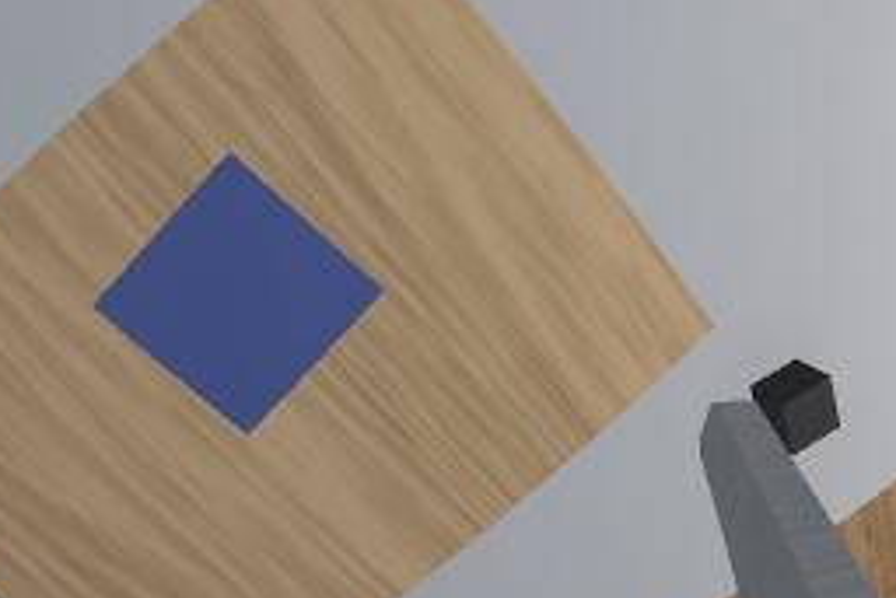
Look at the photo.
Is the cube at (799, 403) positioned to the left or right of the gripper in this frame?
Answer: It's right for the cube at (799, 403).
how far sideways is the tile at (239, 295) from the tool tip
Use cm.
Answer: Around 3.9 cm to the left.
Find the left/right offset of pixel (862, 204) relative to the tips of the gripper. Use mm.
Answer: Estimate: 298 mm to the right.
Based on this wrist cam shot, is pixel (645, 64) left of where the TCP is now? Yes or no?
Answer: No.
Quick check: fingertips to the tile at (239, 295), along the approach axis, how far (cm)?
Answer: Roughly 23.9 cm ahead of the tips.
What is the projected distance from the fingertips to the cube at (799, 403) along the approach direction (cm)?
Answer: 21.3 cm from the fingertips.
